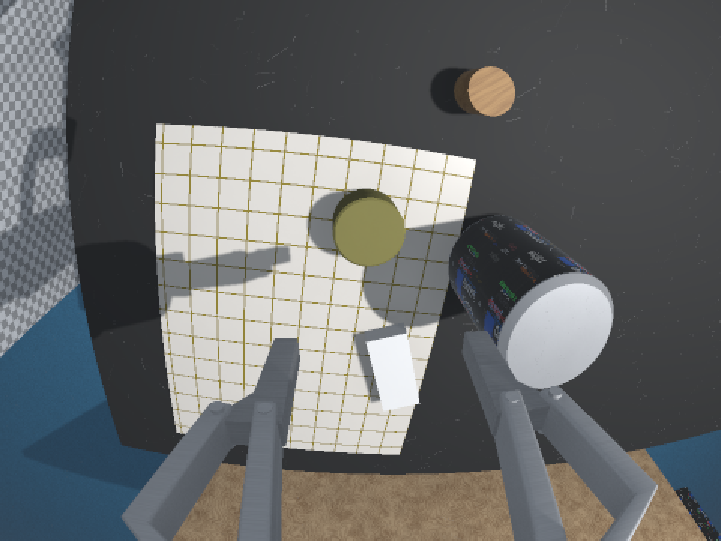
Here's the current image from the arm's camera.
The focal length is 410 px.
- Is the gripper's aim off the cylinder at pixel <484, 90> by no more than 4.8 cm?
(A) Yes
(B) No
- B
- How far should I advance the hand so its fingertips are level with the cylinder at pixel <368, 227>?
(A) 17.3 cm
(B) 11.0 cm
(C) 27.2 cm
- B
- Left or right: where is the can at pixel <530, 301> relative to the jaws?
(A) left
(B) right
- B
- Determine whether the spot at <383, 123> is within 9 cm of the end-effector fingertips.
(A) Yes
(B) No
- B
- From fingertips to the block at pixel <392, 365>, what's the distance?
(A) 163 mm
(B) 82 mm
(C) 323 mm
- A
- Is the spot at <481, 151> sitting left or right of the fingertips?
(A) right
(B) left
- A
